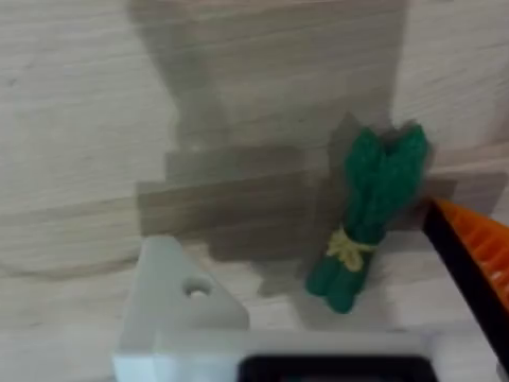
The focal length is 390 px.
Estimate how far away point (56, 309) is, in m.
0.21
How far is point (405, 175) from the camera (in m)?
0.16
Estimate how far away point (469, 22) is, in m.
0.15
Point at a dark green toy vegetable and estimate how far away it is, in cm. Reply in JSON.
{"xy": [369, 213], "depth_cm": 17.0}
